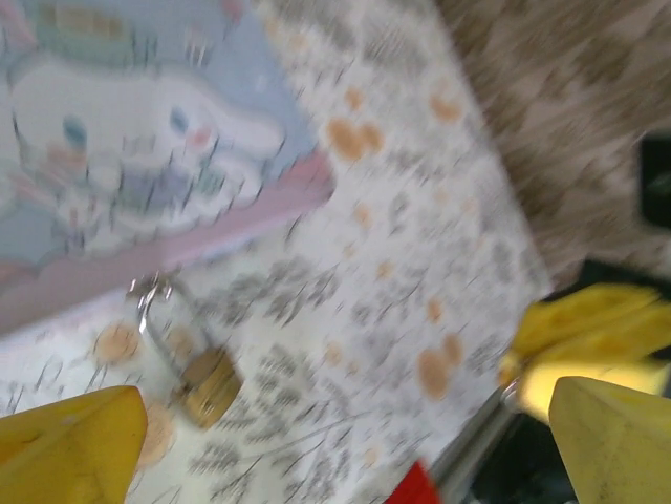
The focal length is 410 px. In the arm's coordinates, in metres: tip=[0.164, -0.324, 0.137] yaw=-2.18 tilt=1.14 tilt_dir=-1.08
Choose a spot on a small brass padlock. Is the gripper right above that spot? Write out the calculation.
Small brass padlock: pixel (211, 383)
Going straight down, the gripper lands at: (143, 433)
Error right in the picture: about 0.016 m
Error up in the picture: about 0.020 m
Picture right, in the arm's axes = (cos(yaw), sin(yaw)) = (cos(-2.18), sin(-2.18)) = (-0.572, -0.820)
Picture up, in the arm's axes = (-sin(yaw), cos(yaw)) = (0.820, -0.572)
Move = error right * picture right + error up * picture up = 0.016 * (-0.572, -0.820) + 0.020 * (0.820, -0.572) = (0.007, -0.025) m
Goal = tip + move = (0.164, -0.324) + (0.007, -0.025) = (0.171, -0.349) m
Distance to move = sqrt(0.007^2 + (-0.025)^2) = 0.026 m
Lined up (within 0.02 m)? 0.026 >= 0.02, so no
